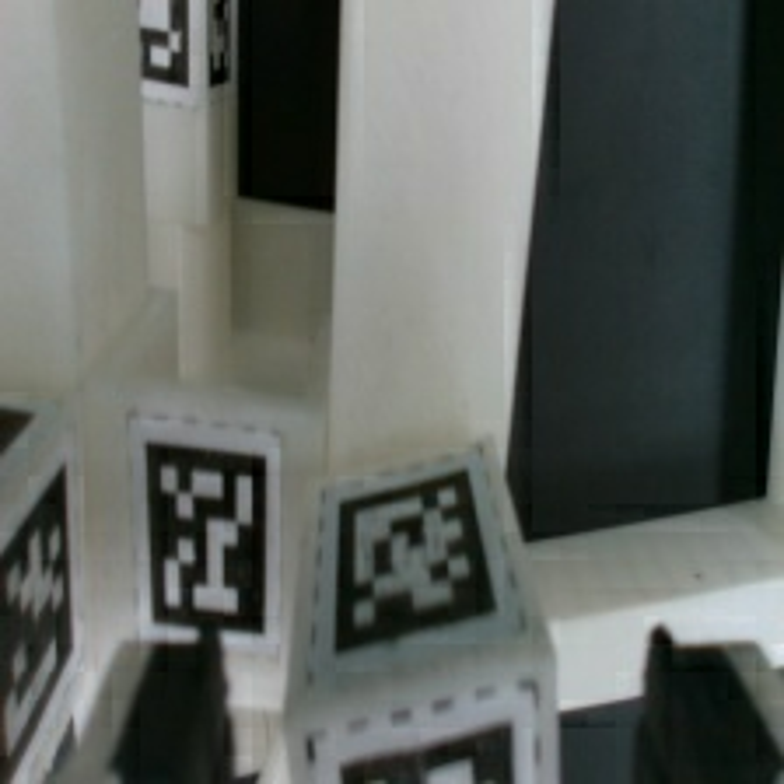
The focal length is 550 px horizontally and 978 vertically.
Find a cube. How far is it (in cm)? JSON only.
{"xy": [421, 652], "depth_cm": 6.5}
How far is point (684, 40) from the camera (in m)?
0.178
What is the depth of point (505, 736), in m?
0.063
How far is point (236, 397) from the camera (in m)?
0.096
